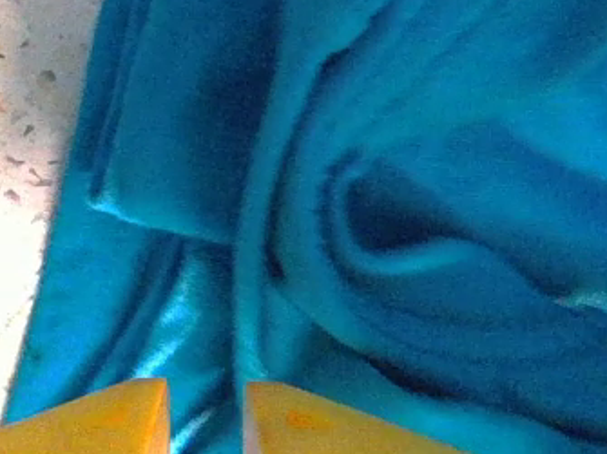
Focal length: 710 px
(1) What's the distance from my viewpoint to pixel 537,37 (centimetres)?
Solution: 11.3 cm
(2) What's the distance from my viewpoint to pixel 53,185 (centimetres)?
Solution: 12.0 cm
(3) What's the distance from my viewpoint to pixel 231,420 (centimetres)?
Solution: 13.5 cm
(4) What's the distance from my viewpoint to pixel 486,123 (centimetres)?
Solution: 13.3 cm
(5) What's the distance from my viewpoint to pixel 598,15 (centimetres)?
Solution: 11.1 cm
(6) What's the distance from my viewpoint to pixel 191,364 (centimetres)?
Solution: 13.5 cm
